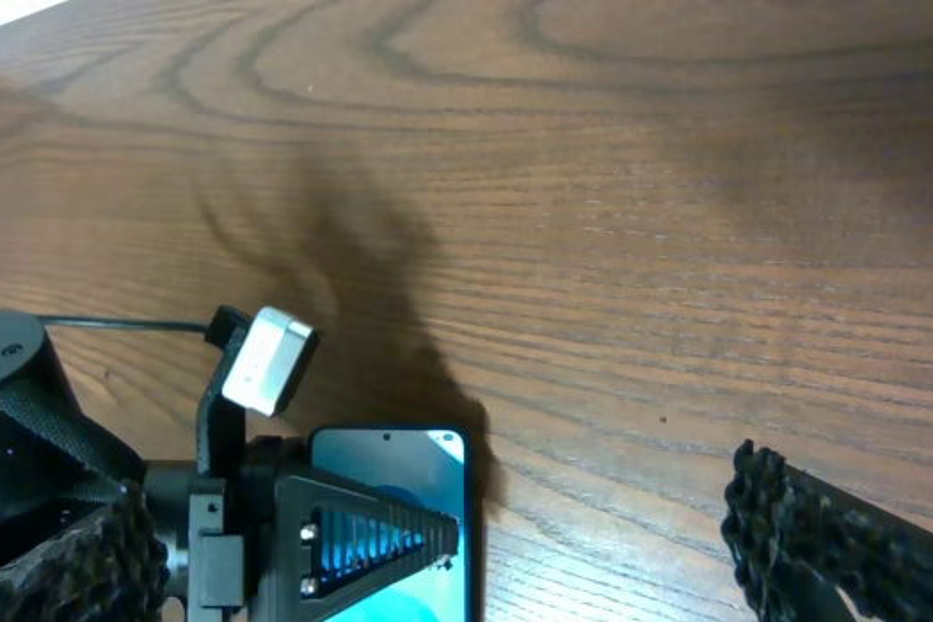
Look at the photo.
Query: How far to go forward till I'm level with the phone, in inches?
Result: 5.6 inches
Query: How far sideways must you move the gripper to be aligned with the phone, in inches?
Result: left by 0.3 inches
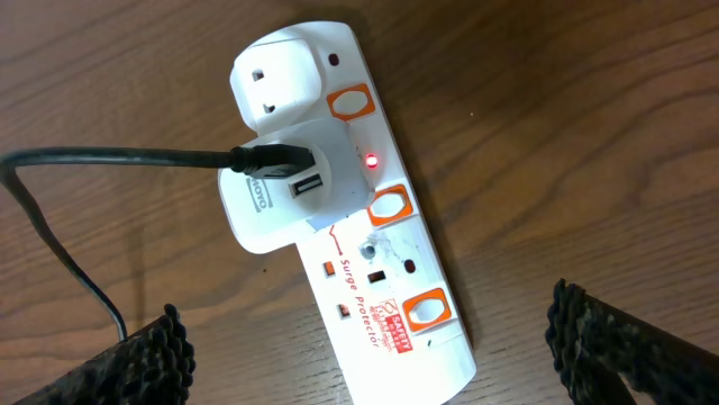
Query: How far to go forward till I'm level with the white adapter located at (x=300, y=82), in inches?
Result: 4.5 inches
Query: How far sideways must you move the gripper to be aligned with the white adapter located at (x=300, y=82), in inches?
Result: left by 1.1 inches
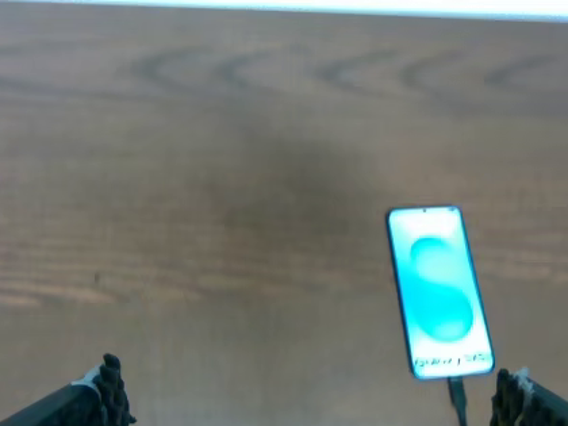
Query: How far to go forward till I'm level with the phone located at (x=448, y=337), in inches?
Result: 9.4 inches
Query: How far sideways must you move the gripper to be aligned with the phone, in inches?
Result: right by 4.6 inches
